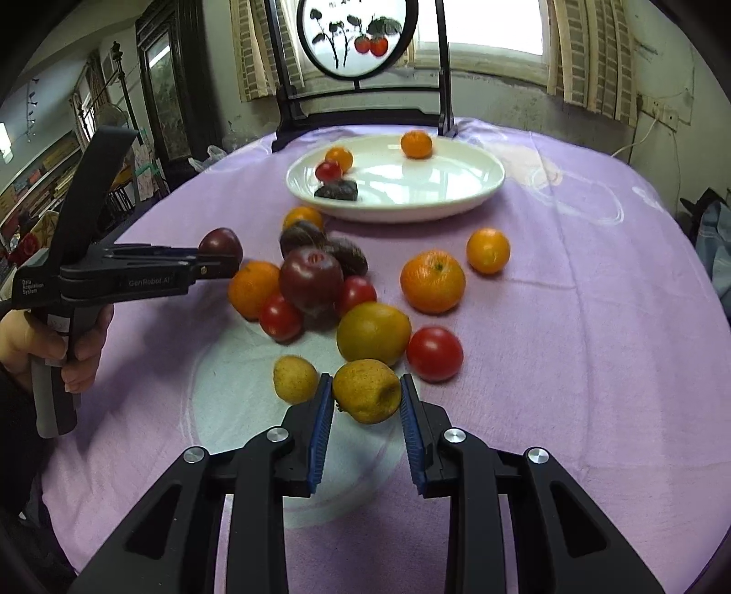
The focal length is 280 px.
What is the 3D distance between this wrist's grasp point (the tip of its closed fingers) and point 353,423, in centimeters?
2.8

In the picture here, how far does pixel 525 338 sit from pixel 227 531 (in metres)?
0.210

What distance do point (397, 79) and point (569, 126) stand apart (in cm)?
68.1

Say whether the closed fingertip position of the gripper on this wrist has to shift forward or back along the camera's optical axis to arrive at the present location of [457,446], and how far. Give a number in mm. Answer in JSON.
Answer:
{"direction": "back", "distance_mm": 59}

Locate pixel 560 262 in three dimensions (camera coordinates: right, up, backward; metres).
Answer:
(0.170, 0.043, -0.203)

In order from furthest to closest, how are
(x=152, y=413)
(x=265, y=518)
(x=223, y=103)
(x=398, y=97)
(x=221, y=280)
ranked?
(x=223, y=103) > (x=398, y=97) > (x=221, y=280) > (x=152, y=413) > (x=265, y=518)

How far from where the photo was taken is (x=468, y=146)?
1.060 feet

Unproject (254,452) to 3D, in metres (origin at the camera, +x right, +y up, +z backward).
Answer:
(-0.031, -0.039, -0.066)

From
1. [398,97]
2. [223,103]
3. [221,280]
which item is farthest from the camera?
[223,103]

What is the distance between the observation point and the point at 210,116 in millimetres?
1124

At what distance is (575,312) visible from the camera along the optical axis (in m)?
0.168

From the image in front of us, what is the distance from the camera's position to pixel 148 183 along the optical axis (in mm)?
1275

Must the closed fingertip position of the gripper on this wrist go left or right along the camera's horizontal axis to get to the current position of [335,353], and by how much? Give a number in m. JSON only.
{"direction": "left", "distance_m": 0.021}

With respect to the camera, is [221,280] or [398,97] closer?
[221,280]

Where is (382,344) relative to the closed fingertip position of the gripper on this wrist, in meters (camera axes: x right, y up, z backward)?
(0.006, 0.019, -0.013)

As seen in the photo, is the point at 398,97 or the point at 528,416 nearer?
the point at 528,416

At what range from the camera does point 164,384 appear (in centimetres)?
16.5

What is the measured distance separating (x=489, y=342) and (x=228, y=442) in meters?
0.169

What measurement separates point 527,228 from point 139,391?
376 millimetres

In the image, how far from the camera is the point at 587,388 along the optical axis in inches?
5.11

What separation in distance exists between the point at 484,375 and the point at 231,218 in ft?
1.073

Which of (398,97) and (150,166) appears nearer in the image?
(398,97)

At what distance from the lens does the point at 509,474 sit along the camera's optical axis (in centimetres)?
6.2

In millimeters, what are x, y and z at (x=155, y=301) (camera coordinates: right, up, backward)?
(-218, 9, -229)

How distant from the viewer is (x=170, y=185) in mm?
1462

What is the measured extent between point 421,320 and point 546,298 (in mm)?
100

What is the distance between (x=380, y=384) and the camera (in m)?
0.106
